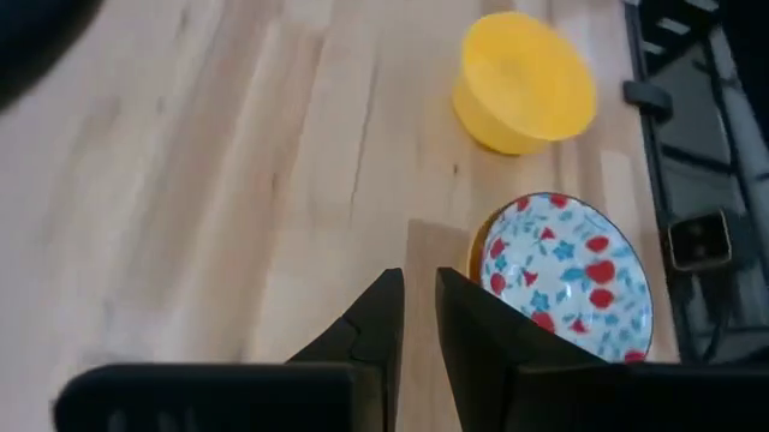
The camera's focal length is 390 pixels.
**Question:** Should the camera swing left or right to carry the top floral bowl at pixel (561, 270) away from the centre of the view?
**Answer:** left

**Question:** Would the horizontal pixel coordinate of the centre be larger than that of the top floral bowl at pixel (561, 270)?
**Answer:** no

